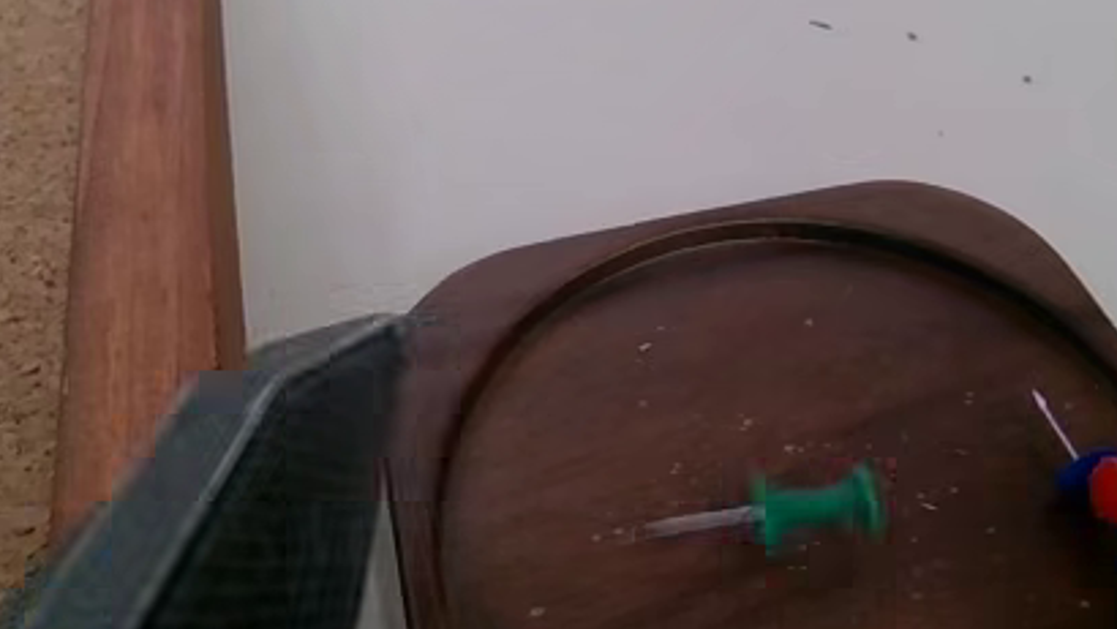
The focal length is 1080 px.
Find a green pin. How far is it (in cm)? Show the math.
Pixel: (783, 513)
Opposite edges: (646, 531), (881, 500)
Size in the image = sqrt((881 - 646)^2 + (531 - 500)^2) = 237 px
Real size ≈ 2.8 cm
Distance = focal length * real size / size in the image = 1080 * 2.8 / 237 = 12.8 cm
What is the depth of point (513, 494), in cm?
12.8
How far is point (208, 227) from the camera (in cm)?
15.0
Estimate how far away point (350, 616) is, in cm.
8.8
